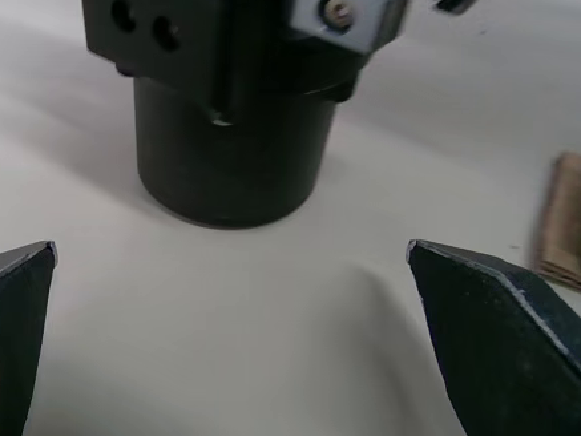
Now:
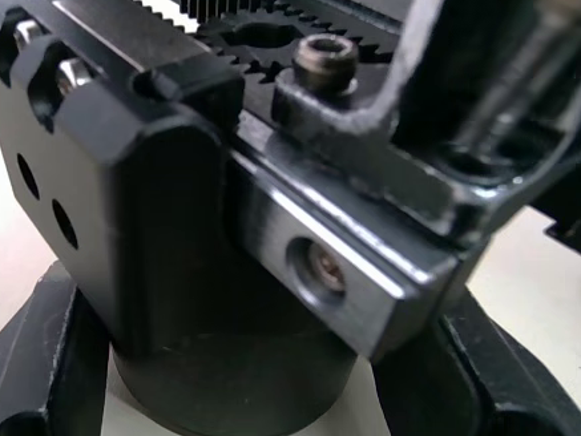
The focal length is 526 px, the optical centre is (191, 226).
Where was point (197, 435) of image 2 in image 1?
[227, 228]
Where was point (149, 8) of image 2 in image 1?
out of view
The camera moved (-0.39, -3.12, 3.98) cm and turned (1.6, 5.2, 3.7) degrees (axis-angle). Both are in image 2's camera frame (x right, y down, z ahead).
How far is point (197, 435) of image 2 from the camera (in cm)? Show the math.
In image 1: (227, 228)
Lens distortion: small
Without the rotation = (227, 228) rotated by (-1.6, -5.2, -3.7) degrees = (180, 242)
Parallax in y = 242 − 435 = -193 px
Pixels from centre = 242 − 226 = 16 px
Depth = (focal length × move down − pixels from centre × move ahead) ÷ parallax = (526 × (-3.12) − 16 × 3.98) ÷ (-193) = (-1641.12 − 63.68) ÷ (-193) = -1704.8 ÷ (-193) = 8.8 cm
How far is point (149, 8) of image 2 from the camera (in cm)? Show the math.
In image 1: out of view, so can't triangulate
Estimated depth ≈ 6.2 cm
